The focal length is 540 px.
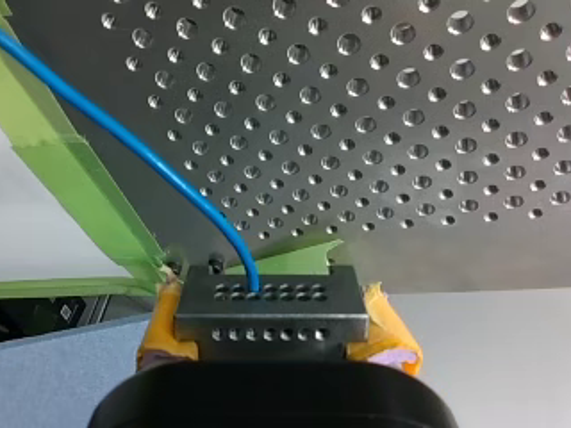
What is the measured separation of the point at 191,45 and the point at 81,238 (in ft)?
0.57

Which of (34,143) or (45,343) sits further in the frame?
(45,343)

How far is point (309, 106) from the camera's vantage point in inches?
9.28

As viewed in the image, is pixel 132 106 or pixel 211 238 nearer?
pixel 132 106

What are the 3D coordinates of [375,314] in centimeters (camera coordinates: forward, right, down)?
(12.0, 2.0, 2.2)

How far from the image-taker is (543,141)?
0.24m

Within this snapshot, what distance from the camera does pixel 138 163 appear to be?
0.907ft

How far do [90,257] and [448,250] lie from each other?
9.01 inches

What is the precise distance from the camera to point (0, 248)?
1.190 feet

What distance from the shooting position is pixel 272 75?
225 mm

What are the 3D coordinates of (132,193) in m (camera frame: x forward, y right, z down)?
(0.295, -0.085, -0.011)

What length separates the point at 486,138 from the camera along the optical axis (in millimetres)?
239

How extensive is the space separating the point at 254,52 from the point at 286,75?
1.8 centimetres

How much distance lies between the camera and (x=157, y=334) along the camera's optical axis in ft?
0.36

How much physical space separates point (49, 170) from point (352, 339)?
0.23 metres

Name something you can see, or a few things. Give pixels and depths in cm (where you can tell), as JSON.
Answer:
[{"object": "green tape", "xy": [72, 193], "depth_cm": 30.1}, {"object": "blue cable", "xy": [125, 136]}]

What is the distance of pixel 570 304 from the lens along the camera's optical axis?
1.118 ft

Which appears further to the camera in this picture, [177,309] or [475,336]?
[475,336]
